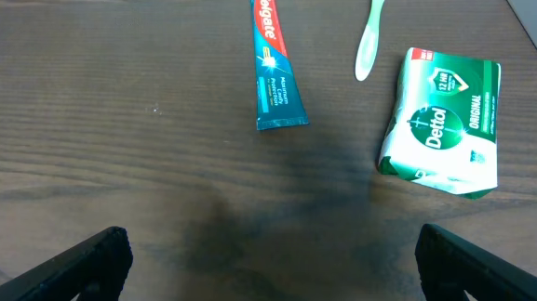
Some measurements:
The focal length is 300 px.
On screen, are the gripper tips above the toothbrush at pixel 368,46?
no
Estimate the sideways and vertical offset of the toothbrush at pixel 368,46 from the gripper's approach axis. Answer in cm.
right: 7.7 / up: 3.2
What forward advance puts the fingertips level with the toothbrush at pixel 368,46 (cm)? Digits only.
16.1
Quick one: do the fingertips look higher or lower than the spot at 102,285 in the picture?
higher
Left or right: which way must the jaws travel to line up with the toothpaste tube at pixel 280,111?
right
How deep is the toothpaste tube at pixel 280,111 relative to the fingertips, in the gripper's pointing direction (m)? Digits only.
0.118
